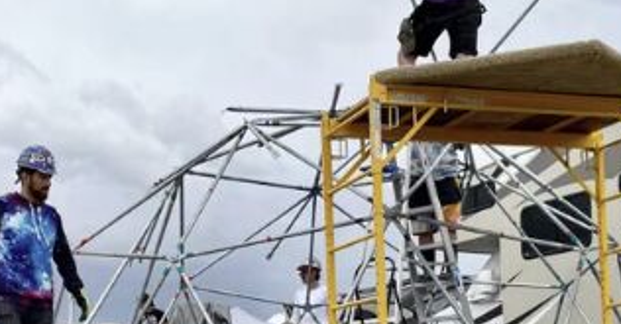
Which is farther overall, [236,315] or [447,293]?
[236,315]

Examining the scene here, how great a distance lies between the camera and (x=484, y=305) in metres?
16.1

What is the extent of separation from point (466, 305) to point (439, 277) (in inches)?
9.8

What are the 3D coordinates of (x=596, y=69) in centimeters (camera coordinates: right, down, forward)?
(140, -45, 631)

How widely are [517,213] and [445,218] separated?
16.9ft

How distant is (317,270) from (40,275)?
14.7 ft

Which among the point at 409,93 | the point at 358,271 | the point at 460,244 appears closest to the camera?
the point at 409,93

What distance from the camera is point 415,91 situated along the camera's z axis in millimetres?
6537

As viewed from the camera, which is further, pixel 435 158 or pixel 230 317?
pixel 230 317

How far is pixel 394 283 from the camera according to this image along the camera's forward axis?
797cm

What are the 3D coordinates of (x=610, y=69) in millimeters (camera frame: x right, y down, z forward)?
(1481, -455, 6357)

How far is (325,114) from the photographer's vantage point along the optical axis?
737cm

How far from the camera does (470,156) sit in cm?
850

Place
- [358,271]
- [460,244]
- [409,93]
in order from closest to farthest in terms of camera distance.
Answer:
[409,93] → [358,271] → [460,244]

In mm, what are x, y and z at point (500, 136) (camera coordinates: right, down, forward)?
(1136, -152, 7686)

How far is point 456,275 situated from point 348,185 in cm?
106

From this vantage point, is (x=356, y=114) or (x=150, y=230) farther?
(x=150, y=230)

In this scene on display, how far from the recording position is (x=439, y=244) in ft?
25.7

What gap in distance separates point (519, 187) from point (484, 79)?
1.79m

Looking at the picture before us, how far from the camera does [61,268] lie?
7.74 m

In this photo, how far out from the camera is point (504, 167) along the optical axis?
27.6 ft

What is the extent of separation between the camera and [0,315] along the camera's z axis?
7.13 metres

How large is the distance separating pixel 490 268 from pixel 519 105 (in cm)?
905
